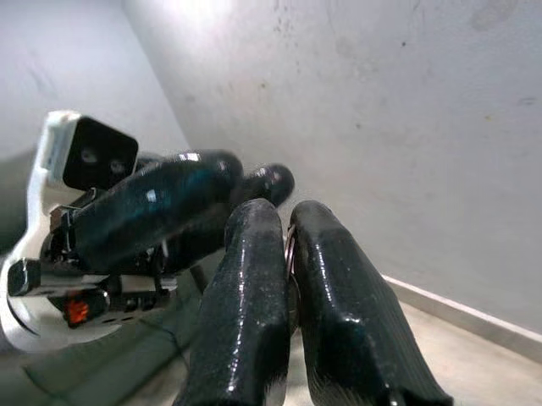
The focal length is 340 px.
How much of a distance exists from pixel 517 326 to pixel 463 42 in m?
0.704

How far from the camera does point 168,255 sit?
16.7cm

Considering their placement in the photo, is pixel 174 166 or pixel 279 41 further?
pixel 279 41

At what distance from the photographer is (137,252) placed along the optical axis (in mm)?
134

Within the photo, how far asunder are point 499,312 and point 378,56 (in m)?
0.719

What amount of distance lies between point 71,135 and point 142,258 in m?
0.076

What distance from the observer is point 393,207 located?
97.3 cm

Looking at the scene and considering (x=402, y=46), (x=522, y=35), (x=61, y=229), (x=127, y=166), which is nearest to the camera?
(x=61, y=229)

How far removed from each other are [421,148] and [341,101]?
252mm

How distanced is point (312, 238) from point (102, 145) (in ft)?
0.520

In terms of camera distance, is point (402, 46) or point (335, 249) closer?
point (335, 249)

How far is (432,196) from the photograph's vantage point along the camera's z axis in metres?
0.861

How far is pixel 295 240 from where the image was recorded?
90mm

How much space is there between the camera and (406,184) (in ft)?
2.955

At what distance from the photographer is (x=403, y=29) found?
71.3 cm

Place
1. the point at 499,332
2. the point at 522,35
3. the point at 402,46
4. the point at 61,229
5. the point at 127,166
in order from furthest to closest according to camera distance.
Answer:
the point at 499,332, the point at 402,46, the point at 522,35, the point at 127,166, the point at 61,229

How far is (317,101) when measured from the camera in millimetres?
1013

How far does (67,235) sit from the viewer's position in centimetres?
14.0

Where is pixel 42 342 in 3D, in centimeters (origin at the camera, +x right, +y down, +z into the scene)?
(-10.6, 6.7, 15.8)

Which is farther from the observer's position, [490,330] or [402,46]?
[490,330]

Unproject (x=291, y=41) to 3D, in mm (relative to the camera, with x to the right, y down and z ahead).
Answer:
(59, -447, 978)

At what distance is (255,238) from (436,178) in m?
0.858

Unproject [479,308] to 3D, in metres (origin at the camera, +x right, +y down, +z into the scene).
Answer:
(0.561, 0.300, 0.916)
